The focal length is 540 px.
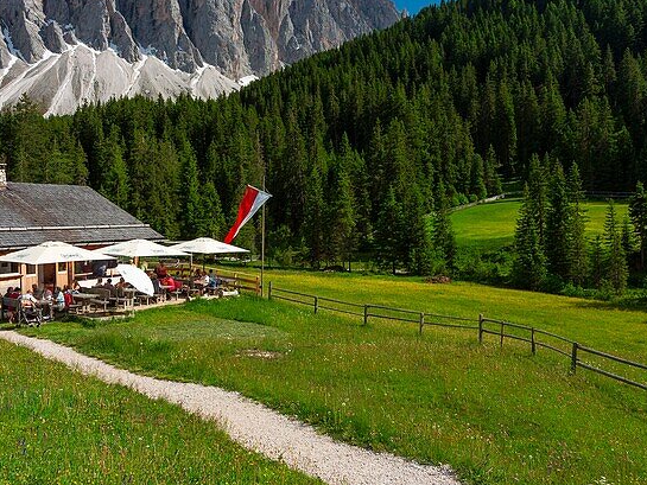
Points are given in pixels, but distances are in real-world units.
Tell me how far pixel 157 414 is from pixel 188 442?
190cm

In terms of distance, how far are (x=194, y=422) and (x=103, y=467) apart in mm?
3228

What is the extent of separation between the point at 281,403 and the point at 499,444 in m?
5.33

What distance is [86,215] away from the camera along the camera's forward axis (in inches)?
1552

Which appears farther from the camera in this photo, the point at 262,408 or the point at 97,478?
the point at 262,408

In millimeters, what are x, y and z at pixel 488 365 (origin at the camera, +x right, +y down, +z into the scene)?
(5516, 4126, 18476)

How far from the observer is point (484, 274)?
192ft

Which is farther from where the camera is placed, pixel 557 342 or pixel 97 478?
pixel 557 342

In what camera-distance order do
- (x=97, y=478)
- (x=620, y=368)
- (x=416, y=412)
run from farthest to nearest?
(x=620, y=368) → (x=416, y=412) → (x=97, y=478)

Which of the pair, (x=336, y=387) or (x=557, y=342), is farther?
(x=557, y=342)

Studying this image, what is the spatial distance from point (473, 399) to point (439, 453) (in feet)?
12.4

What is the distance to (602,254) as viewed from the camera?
55.2 metres

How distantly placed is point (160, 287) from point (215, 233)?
46013 millimetres

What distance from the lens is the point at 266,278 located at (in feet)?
176

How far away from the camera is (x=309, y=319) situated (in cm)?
2863

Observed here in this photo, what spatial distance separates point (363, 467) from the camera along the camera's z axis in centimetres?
1051

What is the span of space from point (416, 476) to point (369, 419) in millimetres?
2444

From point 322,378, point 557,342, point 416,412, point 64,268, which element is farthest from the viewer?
point 64,268

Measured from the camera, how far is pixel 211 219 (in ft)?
256

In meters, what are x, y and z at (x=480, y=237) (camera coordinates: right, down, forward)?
(19.78, -0.70, 68.90)

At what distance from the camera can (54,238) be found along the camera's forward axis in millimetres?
33808

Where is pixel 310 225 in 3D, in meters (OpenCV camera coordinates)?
(-1.89, -2.31, 71.76)

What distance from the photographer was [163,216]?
257ft
